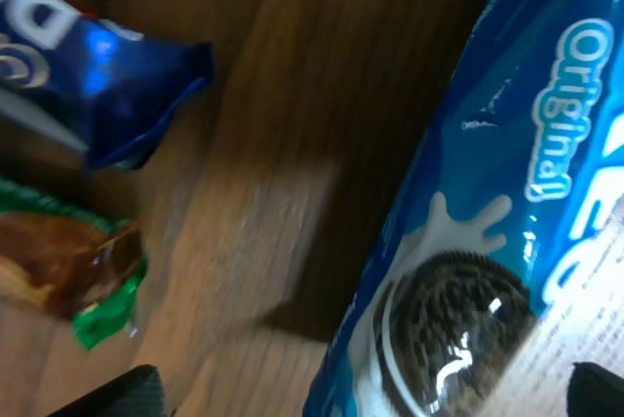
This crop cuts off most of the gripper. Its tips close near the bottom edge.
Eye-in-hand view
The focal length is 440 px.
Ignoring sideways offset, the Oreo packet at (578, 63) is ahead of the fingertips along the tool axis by 0.015 m.
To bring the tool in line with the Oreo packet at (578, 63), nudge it right.
